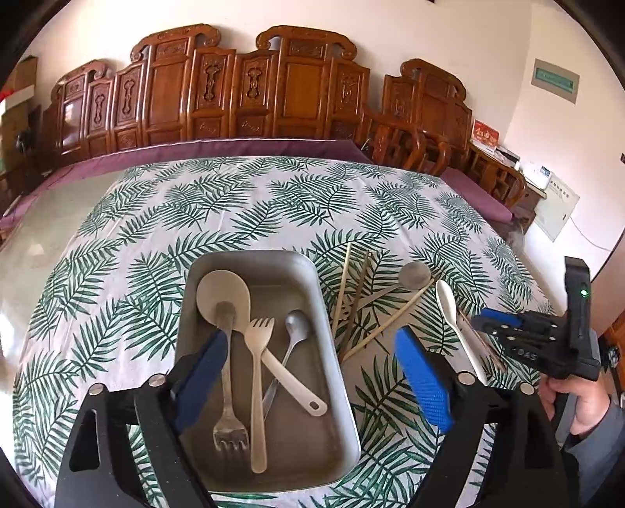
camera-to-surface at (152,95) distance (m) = 0.784
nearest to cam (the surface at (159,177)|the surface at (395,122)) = surface at (159,177)
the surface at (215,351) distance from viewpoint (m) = 0.100
